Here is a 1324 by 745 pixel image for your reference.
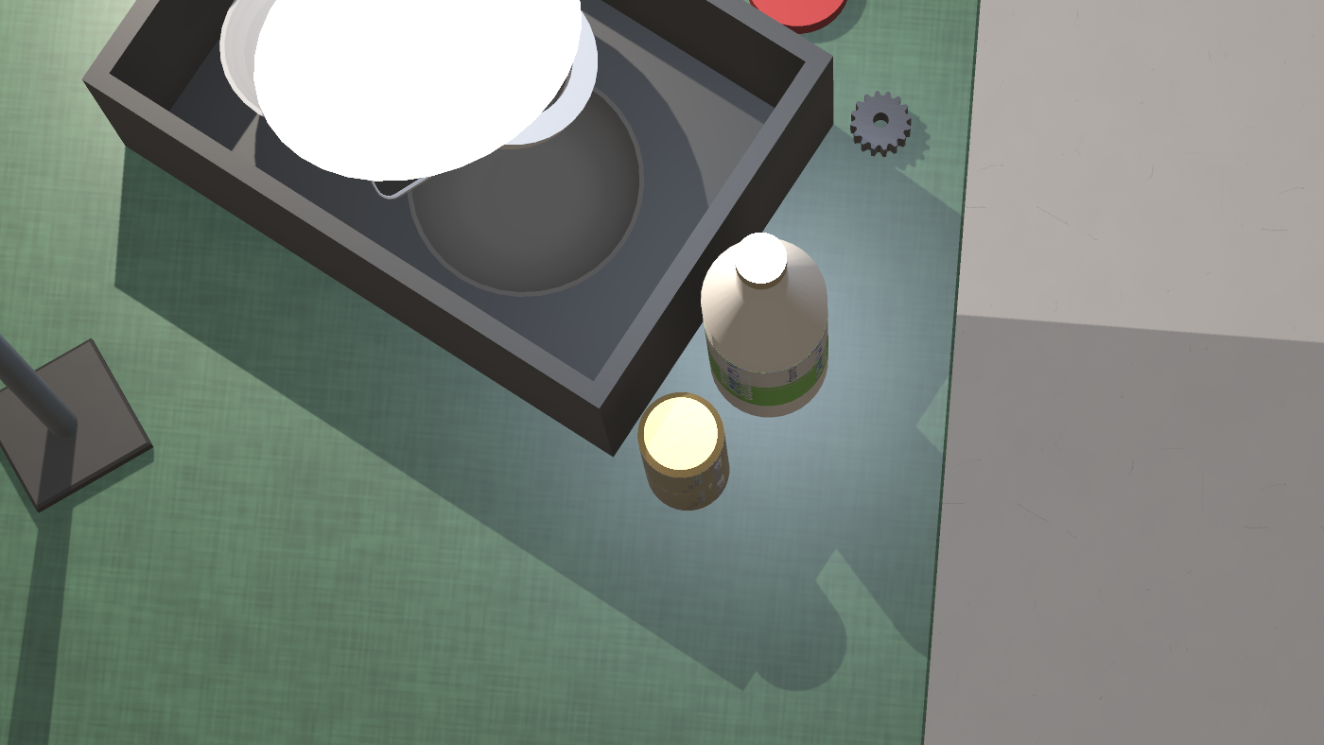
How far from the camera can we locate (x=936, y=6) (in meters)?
2.913

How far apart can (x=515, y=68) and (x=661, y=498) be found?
0.292m

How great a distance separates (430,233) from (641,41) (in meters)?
0.192

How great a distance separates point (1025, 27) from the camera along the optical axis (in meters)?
3.843

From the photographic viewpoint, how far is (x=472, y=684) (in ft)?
9.318

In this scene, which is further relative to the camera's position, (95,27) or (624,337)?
(95,27)

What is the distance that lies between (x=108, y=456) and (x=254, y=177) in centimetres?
24.0

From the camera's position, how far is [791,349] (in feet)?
8.787

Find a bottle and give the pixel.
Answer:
(766, 325)

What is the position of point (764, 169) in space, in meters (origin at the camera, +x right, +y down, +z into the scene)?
(0.063, -0.124, 2.747)

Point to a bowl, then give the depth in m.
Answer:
(537, 206), 2.891 m

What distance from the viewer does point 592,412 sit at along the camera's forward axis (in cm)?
273.2

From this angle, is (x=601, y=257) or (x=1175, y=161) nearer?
(x=601, y=257)

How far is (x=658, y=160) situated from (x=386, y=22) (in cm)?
21.0

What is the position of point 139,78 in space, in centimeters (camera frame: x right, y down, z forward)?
(-32.8, -18.4, 281.4)

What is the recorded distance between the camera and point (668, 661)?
9.311 feet

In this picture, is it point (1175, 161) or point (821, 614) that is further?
point (1175, 161)

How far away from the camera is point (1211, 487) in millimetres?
3761

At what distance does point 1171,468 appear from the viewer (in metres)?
3.765
